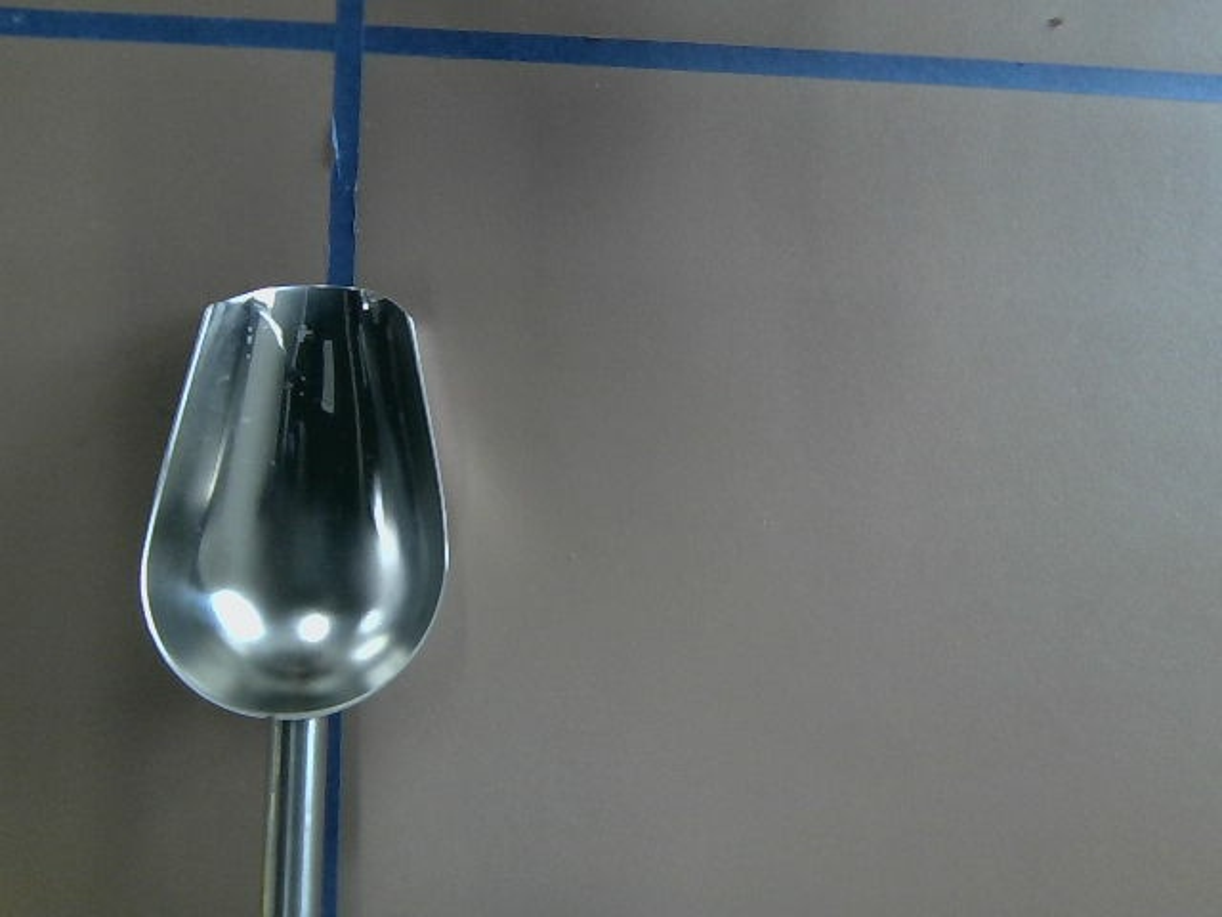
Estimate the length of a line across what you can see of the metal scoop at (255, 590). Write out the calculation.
Real span ≈ 9.5 cm
Edges: (142, 566), (427, 627)
Span in the image = √((427 - 142)² + (627 - 566)²) = 291 px
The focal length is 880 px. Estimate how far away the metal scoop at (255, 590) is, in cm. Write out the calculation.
Distance = focal length × real span / span in the image = 880 × 9.5 / 291 = 28.7 cm
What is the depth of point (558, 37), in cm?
32.5
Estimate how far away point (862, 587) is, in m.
0.34
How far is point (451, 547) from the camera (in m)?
0.34
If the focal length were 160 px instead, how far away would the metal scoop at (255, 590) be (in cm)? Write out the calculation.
Distance = focal length × real span / span in the image = 160 × 9.5 / 291 = 5.2 cm
